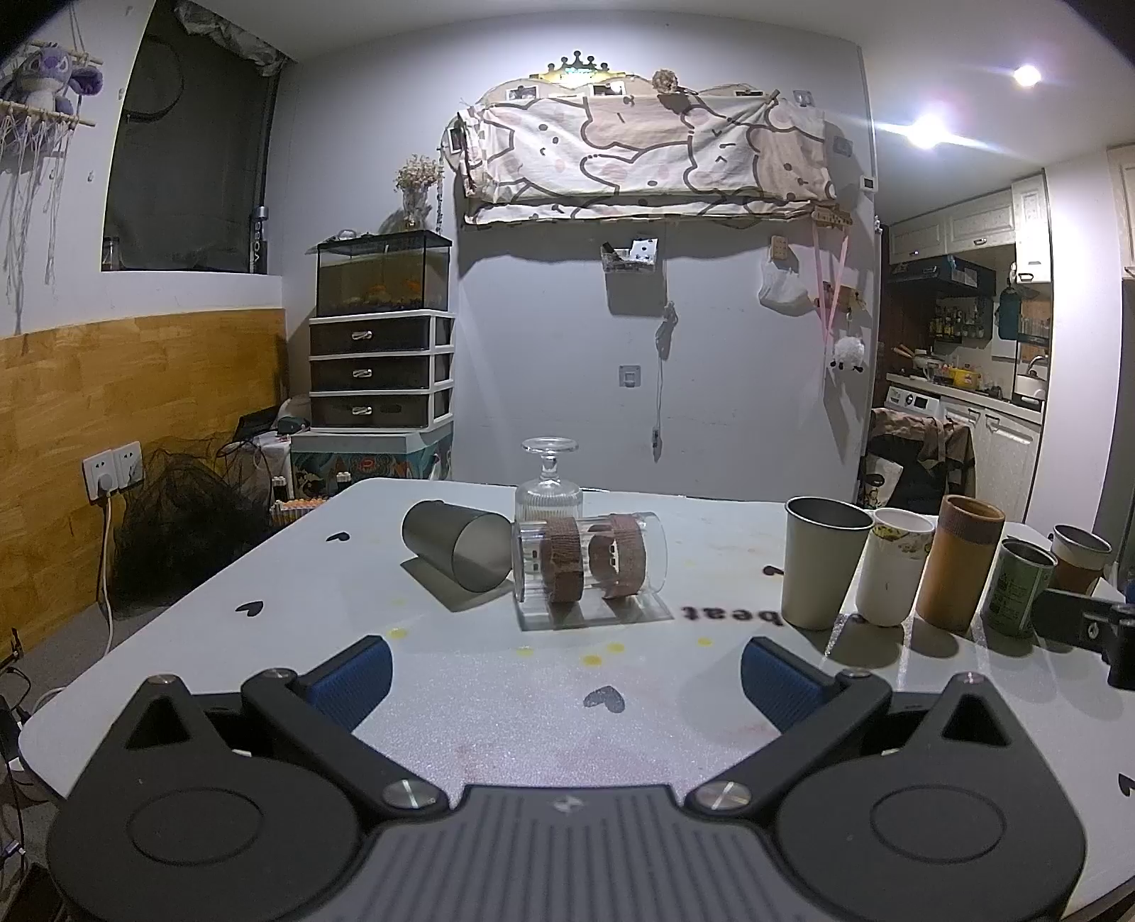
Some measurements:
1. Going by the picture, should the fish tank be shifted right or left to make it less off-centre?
Right
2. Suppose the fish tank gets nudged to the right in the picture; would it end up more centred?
Yes
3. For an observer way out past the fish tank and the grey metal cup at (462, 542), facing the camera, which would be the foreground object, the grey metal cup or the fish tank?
The fish tank
